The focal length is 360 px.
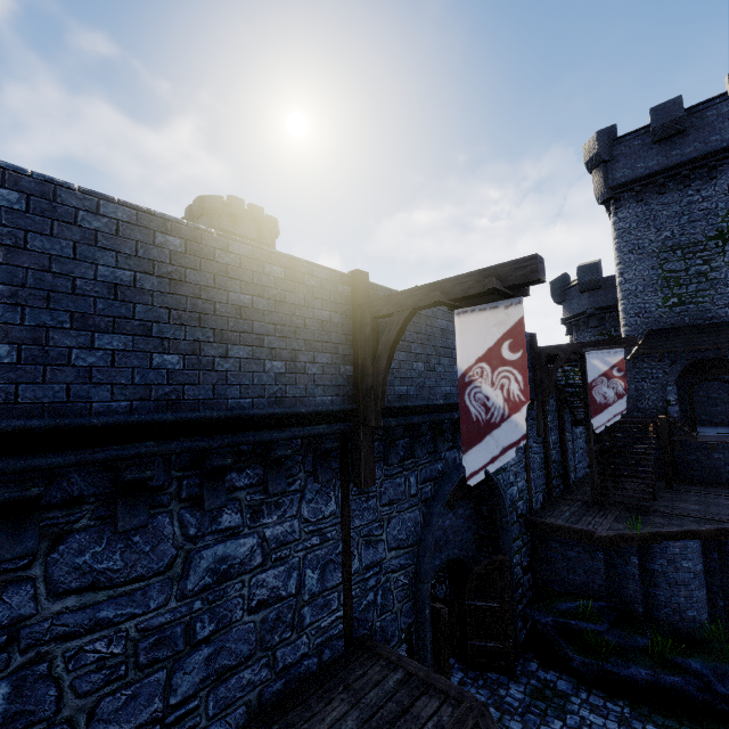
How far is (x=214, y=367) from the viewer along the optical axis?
4848 millimetres

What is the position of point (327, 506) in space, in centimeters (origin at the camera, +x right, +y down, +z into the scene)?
(-68, 260, 669)

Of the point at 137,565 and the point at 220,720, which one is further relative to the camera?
the point at 220,720

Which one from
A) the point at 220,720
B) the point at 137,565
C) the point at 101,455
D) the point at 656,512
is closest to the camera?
the point at 101,455

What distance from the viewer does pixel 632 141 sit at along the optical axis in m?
20.5

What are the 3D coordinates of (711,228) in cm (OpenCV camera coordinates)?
(1750, -687, 1839)

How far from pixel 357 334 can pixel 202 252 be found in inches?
115

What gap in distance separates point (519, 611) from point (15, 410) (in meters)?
15.0

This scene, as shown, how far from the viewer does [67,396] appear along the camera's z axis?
12.1 ft

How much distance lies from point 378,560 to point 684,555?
10974 millimetres

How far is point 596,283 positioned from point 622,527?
60.6 feet

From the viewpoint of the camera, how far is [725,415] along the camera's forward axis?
2192cm

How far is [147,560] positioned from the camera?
452 centimetres

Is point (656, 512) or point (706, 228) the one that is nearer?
point (656, 512)

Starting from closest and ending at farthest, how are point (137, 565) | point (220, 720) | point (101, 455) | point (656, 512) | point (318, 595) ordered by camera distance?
point (101, 455) < point (137, 565) < point (220, 720) < point (318, 595) < point (656, 512)

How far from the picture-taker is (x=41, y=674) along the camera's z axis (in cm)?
375

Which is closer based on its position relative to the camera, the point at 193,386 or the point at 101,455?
the point at 101,455

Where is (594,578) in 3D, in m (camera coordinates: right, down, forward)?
(7.86, 7.31, 12.48)

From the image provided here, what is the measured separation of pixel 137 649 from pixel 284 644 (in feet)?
7.51

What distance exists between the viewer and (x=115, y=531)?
4.27 m

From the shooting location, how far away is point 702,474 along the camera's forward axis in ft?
59.4

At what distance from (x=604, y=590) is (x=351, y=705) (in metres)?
11.0

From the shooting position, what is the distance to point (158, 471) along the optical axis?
470 cm
